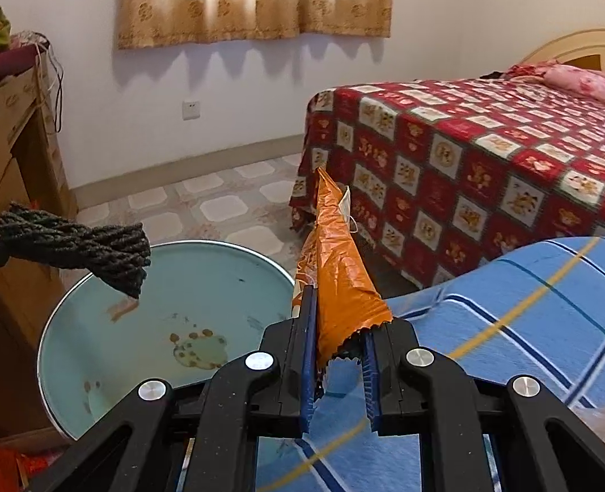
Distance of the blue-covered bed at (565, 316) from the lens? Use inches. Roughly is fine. around 9 inches
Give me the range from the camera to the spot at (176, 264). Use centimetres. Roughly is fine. around 33 centimetres
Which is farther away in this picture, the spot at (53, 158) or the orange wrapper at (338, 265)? the spot at (53, 158)
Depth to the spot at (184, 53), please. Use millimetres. around 1365 millimetres
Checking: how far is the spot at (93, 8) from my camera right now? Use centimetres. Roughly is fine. around 102 centimetres
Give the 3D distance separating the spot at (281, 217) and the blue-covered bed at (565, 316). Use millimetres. around 1284 millimetres
